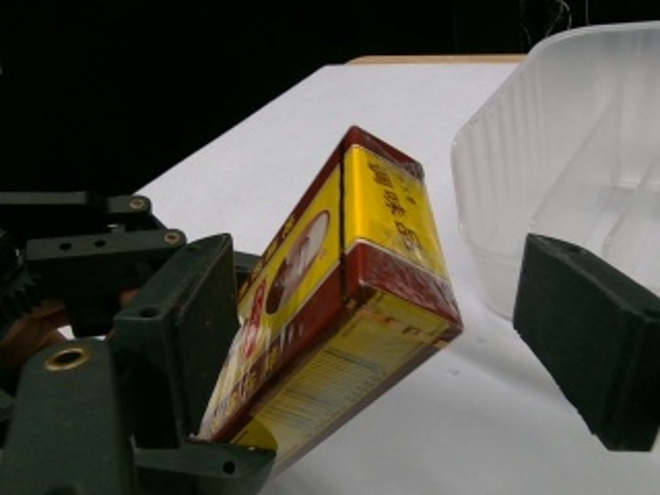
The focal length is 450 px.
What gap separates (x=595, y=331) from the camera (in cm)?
7.7

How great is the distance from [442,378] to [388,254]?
5.68 inches

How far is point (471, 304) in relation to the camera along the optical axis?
9.32 inches

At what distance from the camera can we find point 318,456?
19.8 cm

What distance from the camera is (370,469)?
187 millimetres

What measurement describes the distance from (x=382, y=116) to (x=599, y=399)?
401 mm

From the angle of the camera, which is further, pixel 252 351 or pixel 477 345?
pixel 477 345

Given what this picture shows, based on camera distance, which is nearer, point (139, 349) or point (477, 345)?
point (139, 349)

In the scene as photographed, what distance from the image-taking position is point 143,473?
0.10 meters

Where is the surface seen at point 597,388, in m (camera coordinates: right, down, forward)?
(0.046, 0.024, 0.076)

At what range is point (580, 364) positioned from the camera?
0.08m

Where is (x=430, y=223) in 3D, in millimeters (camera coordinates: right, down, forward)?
(23, -5, 103)

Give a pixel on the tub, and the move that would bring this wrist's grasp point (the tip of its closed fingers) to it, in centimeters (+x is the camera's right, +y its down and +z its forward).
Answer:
(646,135), offset (16.2, -6.8, 12.8)

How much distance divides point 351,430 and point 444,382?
0.05m

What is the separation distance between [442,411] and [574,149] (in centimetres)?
17.7

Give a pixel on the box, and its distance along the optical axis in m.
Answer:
(345, 300), 0.079 m

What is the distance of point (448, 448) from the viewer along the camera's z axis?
18.4cm

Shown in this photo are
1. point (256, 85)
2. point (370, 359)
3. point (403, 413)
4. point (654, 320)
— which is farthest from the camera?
point (256, 85)

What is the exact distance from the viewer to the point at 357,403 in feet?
0.33
